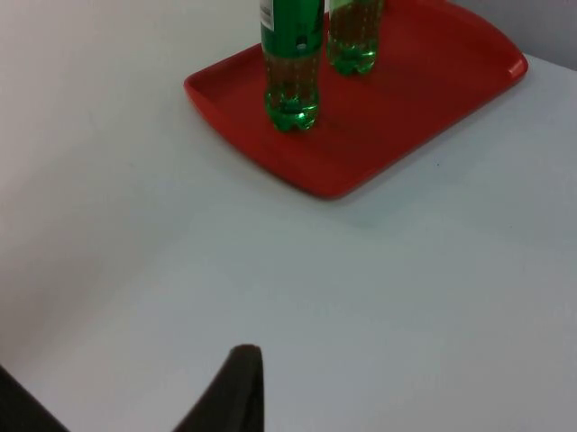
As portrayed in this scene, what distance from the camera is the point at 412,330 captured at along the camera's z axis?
44.2 centimetres

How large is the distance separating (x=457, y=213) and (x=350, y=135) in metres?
0.148

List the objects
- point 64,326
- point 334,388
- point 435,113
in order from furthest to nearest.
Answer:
point 435,113, point 64,326, point 334,388

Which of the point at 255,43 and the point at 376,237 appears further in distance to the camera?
the point at 255,43

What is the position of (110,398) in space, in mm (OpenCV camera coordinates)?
(-130, 123, 408)

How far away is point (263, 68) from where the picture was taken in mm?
684

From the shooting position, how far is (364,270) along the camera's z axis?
48.3 centimetres

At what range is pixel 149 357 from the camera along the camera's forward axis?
1.407ft

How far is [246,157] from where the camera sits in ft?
1.907

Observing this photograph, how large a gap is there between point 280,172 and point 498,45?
338mm

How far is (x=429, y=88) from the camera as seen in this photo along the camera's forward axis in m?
0.653

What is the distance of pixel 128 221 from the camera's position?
20.62 inches

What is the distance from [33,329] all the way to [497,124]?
508mm

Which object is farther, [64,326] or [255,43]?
[255,43]

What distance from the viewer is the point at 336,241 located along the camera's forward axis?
505mm

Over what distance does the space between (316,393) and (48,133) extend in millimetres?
419

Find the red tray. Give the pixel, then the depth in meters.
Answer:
[406,100], 0.639 meters

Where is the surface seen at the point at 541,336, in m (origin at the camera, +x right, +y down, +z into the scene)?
(0.201, 0.083, 0.439)
